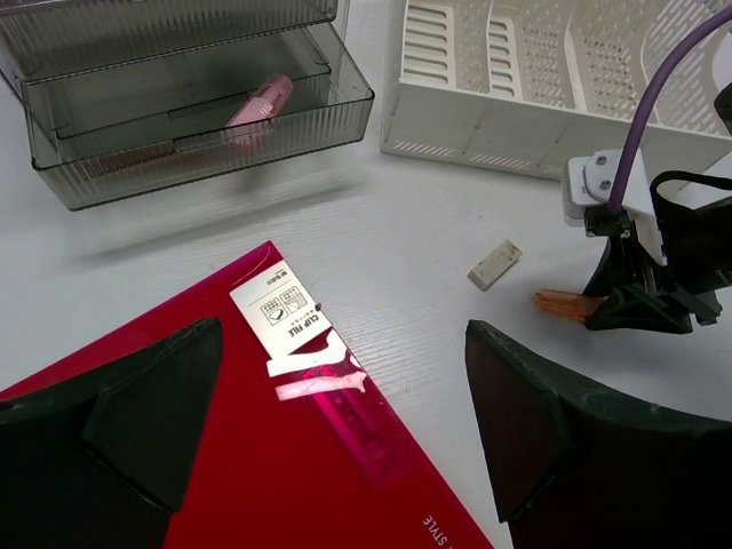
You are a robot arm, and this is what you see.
The lateral shift required before the jaws line up with the white label at pixel <278, 308> is 5.9 cm to the left.
Lining my fingers up with the small white rectangular block takes a sideways move of 14.3 cm to the right.
Along the gripper's pointing direction, the small white rectangular block lies ahead of the fingertips by 20.0 cm.
